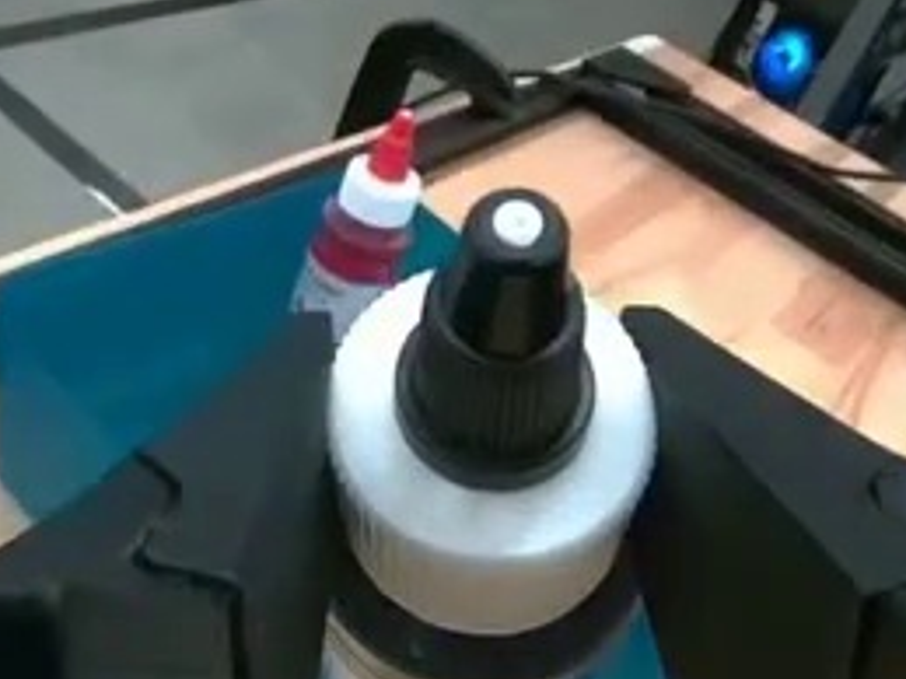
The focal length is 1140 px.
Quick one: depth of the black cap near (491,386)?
0.080 m
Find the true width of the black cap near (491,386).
0.012 m
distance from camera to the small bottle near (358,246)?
0.406 m
